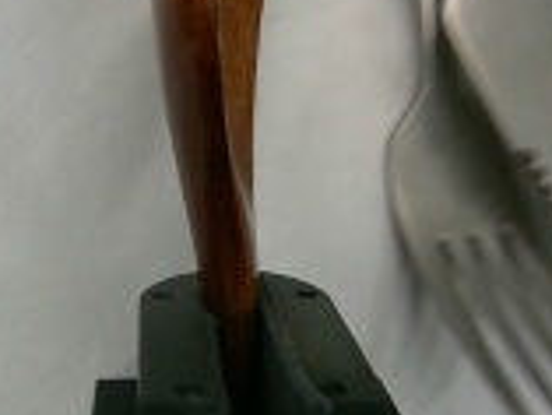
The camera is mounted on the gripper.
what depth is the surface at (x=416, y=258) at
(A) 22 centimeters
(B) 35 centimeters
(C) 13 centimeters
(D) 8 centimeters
C

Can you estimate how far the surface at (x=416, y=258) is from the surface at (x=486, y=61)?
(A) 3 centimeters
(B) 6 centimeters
A

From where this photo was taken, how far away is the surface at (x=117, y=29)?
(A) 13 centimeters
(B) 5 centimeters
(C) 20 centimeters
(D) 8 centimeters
A

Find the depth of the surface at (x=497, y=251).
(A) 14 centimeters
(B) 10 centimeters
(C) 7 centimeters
A

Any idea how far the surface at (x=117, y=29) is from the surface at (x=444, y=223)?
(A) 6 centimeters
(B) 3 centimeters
A

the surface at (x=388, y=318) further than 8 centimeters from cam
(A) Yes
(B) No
A

